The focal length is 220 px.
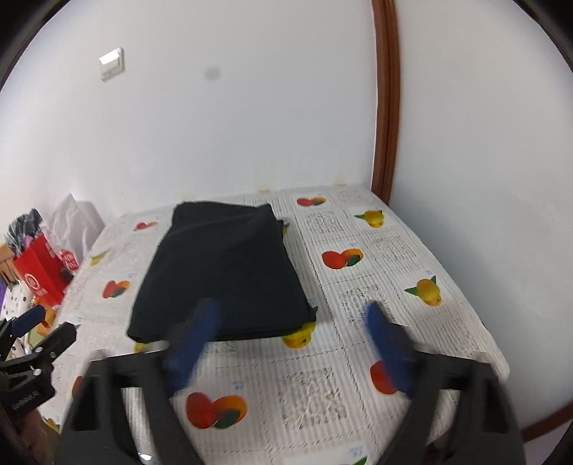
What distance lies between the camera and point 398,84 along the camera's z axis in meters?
0.51

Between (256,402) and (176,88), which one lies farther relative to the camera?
(176,88)

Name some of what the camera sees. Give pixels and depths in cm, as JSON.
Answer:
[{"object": "fruit-print tablecloth", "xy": [376, 258], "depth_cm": 43.0}]

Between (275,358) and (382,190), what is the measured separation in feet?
2.19

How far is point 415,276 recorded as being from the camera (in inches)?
14.99

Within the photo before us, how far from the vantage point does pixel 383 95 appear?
55.1cm

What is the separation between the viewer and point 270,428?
0.19 metres

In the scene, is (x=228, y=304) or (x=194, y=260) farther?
(x=194, y=260)

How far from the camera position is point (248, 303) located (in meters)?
0.29

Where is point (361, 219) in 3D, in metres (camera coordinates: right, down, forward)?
(0.185, -0.065, 0.545)

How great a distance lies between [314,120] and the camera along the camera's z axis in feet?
1.95

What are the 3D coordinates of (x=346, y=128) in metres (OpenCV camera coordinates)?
(0.186, -0.372, 0.624)

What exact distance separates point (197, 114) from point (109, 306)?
0.54m

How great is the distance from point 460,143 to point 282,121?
19.57 inches

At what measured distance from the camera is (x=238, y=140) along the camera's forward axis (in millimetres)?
585

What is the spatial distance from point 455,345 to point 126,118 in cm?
94.3

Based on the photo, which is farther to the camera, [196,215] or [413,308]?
[196,215]

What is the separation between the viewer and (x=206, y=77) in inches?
17.86
